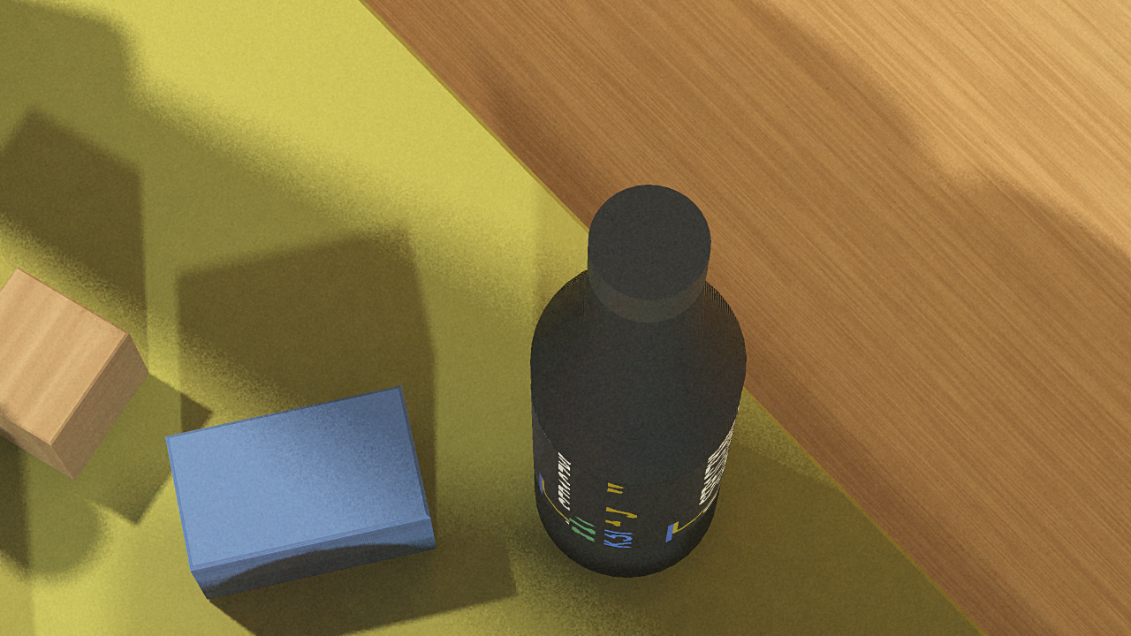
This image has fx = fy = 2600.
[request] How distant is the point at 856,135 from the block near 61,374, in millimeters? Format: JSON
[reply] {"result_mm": 363}
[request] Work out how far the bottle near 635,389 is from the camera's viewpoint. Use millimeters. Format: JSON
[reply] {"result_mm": 684}
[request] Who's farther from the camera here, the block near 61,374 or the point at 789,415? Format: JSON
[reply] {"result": "point at 789,415"}
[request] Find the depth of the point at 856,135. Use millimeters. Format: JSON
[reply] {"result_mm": 1036}
